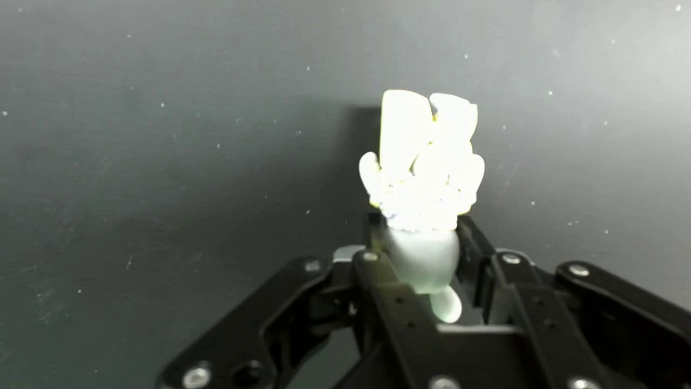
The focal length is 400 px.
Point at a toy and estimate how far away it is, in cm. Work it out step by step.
Position in the image: (424, 167)
Endpoints: (369, 195), (468, 211)
Span in the image = sqrt((468 - 369)^2 + (211 - 195)^2) = 100 px
True span ≈ 4.1 cm
Depth = focal length * true span / span in the image = 400 * 4.1 / 100 = 16.4 cm
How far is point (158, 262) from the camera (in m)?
0.20
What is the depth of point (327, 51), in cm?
17.8
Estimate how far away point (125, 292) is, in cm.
20.2
